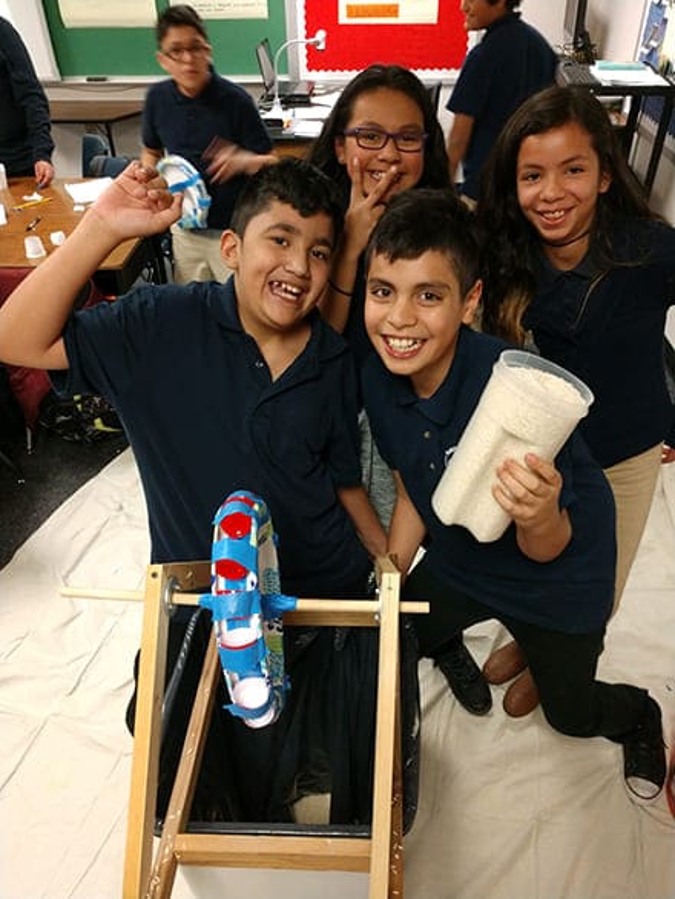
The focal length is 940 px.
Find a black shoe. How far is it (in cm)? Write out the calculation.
Position in the image: (645, 757)
Opposite edges: (640, 803), (651, 698)
Size in pixels = √((651 - 640)² + (803 - 698)²) = 106 px
Actual size ≈ 18.3 cm
Distance = focal length · actual size / size in pixels = 940 · 18.3 / 106 = 162.3 cm
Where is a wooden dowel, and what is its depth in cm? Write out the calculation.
Position in the image: (299, 608)
Opposite edges: (63, 592), (428, 608)
Size in pixels = √((428 - 63)² + (608 - 592)²) = 365 px
Actual size ≈ 42.8 cm
Distance = focal length · actual size / size in pixels = 940 · 42.8 / 365 = 110.2 cm
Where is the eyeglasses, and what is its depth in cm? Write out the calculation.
Position in the image: (384, 135)
Opposite edges: (344, 135), (425, 141)
Size in pixels = √((425 - 344)² + (141 - 135)²) = 81 px
Actual size ≈ 12.4 cm
Distance = focal length · actual size / size in pixels = 940 · 12.4 / 81 = 143.9 cm
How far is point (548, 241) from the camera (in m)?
1.427
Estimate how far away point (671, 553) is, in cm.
213.8
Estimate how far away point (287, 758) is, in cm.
138.5
